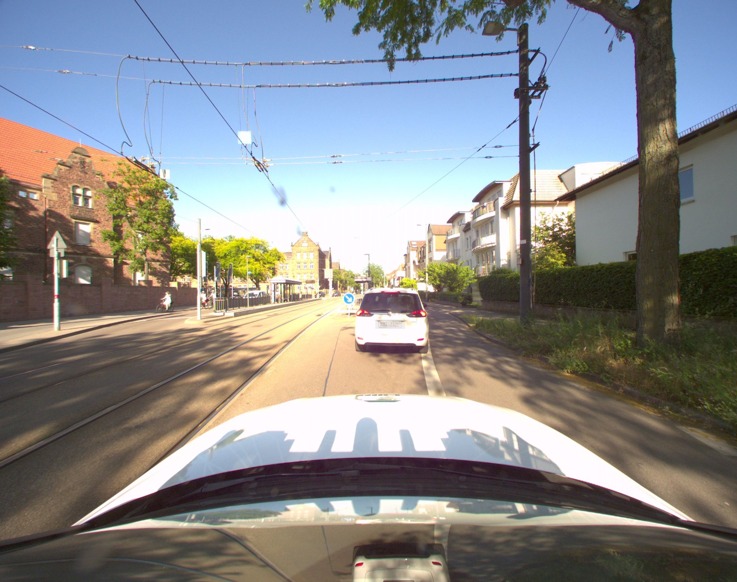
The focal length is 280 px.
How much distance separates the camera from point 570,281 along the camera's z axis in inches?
422

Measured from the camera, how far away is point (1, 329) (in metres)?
11.8

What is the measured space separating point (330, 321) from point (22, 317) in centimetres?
1658

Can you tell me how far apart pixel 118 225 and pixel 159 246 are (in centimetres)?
431

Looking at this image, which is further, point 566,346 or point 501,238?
point 501,238

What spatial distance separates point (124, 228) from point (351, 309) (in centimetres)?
2829

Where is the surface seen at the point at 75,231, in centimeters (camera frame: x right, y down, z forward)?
(-3269, -631, 3027)

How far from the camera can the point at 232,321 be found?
15.1 meters

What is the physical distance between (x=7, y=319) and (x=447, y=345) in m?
21.8

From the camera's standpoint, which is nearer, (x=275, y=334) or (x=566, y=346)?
(x=566, y=346)

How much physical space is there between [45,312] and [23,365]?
585 inches

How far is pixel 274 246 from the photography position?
186 feet

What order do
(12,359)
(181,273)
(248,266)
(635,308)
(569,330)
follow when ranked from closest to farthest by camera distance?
(635,308) < (569,330) < (12,359) < (248,266) < (181,273)

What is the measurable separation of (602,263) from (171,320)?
21034mm

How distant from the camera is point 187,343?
27.9 ft

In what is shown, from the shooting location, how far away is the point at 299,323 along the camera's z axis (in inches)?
533

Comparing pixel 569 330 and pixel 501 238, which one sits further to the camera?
pixel 501 238

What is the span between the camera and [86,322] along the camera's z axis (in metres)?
14.7

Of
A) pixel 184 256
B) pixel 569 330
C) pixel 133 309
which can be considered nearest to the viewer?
pixel 569 330

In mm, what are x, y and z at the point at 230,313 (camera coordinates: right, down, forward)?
(-9143, 1515, 17564)

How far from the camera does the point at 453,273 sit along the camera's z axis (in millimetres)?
28568

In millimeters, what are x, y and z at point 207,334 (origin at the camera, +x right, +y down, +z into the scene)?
(-6363, 1718, 10580)

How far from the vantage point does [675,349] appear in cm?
431
